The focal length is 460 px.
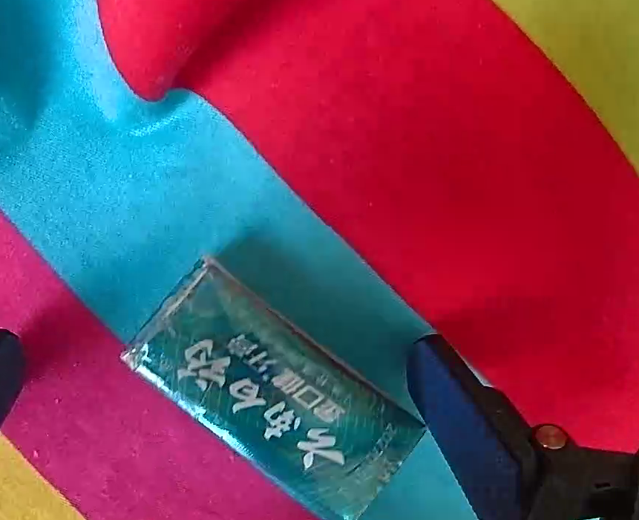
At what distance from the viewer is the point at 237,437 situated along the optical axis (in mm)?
81

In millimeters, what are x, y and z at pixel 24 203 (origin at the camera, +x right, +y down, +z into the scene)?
(-69, -12, 91)

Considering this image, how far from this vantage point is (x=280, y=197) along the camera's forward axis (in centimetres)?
9.9

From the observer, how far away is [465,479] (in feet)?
0.269

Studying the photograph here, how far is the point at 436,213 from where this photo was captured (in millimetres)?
100

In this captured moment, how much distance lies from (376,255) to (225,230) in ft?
0.112

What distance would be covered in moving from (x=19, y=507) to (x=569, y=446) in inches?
4.66

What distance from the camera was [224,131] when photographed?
9.6 cm

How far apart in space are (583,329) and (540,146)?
48 millimetres

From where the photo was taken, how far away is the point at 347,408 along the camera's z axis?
0.287 feet

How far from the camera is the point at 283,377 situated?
0.275ft

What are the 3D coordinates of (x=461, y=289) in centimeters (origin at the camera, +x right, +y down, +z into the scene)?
(3.4, 0.7, 10.4)

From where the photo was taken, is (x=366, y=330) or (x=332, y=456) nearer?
(x=332, y=456)

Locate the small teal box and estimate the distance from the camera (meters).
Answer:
(271, 397), 0.083 meters

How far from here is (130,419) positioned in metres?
0.099

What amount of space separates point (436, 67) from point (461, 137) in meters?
0.016
